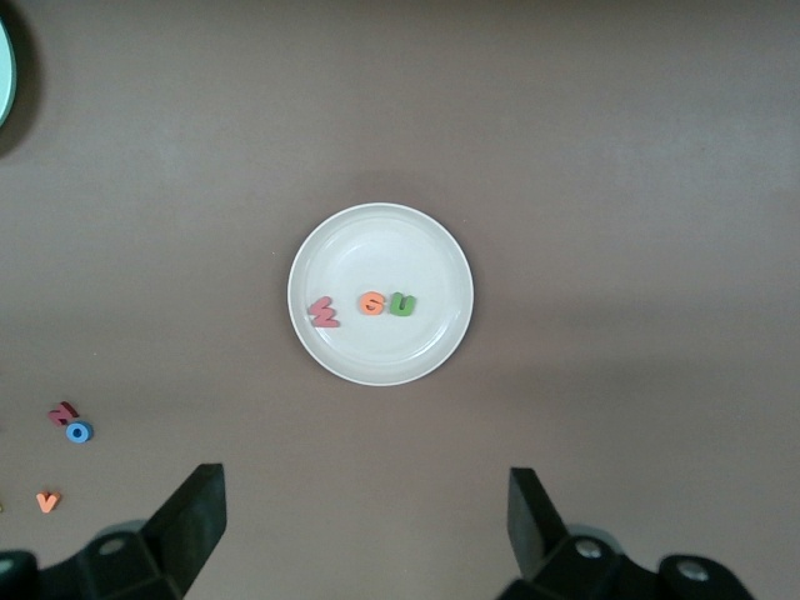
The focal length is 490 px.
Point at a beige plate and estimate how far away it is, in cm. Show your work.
Pixel: (374, 361)
Edge pixels: (288, 294), (474, 294)
Apparent span = 474 - 288 = 186 px
Physical span ≈ 20.0 cm
Depth = focal length × physical span / apparent span = 490 × 20.0 / 186 = 52.7 cm
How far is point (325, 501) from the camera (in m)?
0.588
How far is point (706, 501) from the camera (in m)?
0.590
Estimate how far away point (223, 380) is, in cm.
56.0
